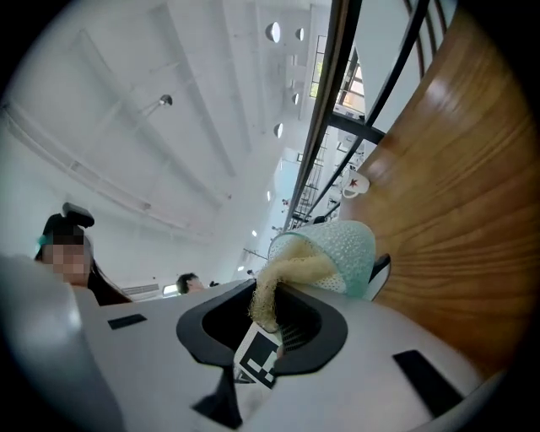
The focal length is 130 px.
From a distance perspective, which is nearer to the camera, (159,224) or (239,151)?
(159,224)

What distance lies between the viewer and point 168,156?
76.35 inches

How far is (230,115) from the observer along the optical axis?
9.142 ft

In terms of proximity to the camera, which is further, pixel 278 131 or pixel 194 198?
pixel 278 131

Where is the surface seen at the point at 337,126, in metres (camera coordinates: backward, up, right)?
(-0.447, 0.390, 0.309)

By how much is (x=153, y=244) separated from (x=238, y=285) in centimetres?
311.8

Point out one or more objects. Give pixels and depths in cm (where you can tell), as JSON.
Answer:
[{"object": "scrubber", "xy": [287, 274], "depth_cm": 9.2}, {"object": "cup", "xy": [346, 249]}]

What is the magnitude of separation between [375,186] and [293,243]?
46.2 centimetres

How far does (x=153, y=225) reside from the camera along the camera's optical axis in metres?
2.032

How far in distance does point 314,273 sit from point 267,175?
14.578 feet

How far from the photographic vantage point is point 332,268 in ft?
0.289

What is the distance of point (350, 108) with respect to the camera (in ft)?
11.298

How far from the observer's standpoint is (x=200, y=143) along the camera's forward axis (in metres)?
2.492

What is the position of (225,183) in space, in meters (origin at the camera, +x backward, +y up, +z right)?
(-3.824, 1.026, -1.297)

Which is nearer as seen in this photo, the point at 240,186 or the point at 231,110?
the point at 231,110

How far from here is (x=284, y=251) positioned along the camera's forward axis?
0.104 meters

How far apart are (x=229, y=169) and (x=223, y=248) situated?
8.445 ft

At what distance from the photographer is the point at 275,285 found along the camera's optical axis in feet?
0.292
